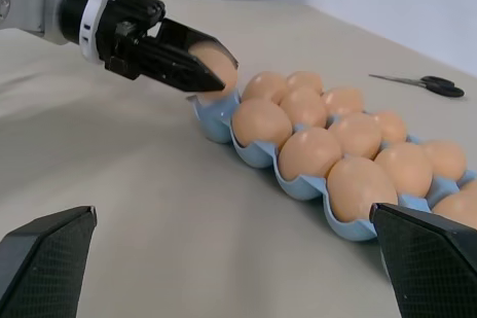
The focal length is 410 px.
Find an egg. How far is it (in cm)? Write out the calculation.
Position in the image: (359, 183)
Opposite edges: (331, 201), (385, 174)
Apparent size = √((385 - 331)² + (201 - 174)²) = 60 px
Real size ≈ 4.2 cm
Distance from the camera = focal length × real size / apparent size = 410 × 4.2 / 60 = 28.7 cm
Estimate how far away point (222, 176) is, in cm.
31.8
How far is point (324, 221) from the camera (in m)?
0.290
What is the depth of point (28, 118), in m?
0.349
